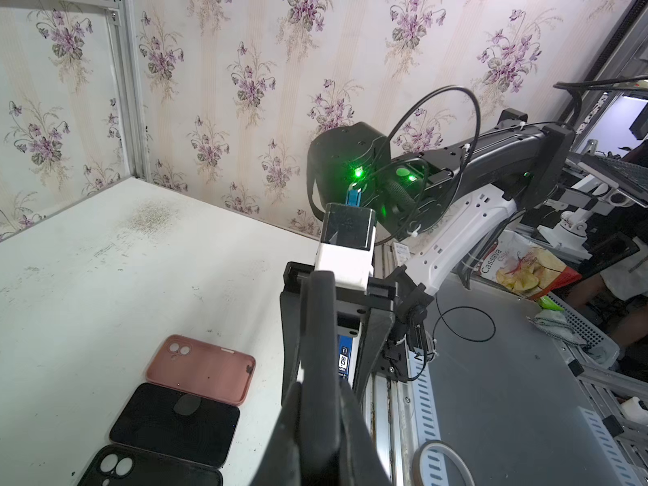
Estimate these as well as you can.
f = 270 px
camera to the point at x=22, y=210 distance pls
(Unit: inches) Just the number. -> 22.3
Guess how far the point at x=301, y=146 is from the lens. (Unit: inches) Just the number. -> 29.3
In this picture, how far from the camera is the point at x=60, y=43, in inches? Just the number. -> 21.8
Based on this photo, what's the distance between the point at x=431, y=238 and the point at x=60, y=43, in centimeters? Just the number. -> 83.1
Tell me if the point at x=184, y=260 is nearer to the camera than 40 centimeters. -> no
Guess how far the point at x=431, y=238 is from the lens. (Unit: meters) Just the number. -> 0.486
